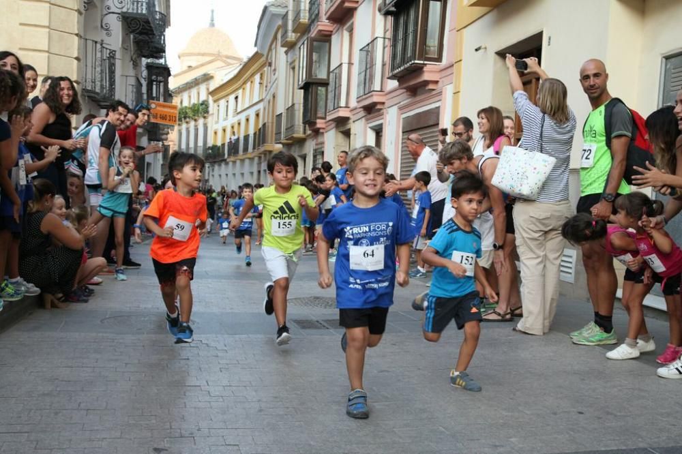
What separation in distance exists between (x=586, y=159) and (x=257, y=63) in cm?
4370

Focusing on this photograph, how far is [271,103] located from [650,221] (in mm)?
37735

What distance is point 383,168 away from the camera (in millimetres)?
4488

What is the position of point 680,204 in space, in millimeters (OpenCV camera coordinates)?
(2587, -174, 5438)

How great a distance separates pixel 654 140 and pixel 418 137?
5142 mm

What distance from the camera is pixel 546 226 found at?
644 cm

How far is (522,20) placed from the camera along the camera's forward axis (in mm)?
11055

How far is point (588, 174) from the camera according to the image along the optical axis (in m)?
6.18

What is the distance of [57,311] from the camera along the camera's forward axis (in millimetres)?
7000

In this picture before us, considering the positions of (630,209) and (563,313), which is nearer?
(630,209)

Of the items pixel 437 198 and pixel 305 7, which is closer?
pixel 437 198

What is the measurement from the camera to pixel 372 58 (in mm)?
20344

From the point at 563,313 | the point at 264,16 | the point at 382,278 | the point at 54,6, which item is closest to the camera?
the point at 382,278

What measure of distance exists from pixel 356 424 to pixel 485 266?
3.84 metres

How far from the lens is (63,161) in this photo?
870 cm

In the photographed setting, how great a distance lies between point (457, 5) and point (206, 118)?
55440 mm

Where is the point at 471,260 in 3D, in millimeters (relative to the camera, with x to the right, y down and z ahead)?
(900, 228, 4922)

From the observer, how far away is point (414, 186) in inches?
379

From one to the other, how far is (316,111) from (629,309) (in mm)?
22199

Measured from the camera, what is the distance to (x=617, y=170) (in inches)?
226

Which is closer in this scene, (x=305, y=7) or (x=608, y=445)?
(x=608, y=445)

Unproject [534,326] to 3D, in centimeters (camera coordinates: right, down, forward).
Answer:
(176, 90, 650)

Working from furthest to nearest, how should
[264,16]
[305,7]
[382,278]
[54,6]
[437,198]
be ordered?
1. [264,16]
2. [305,7]
3. [54,6]
4. [437,198]
5. [382,278]
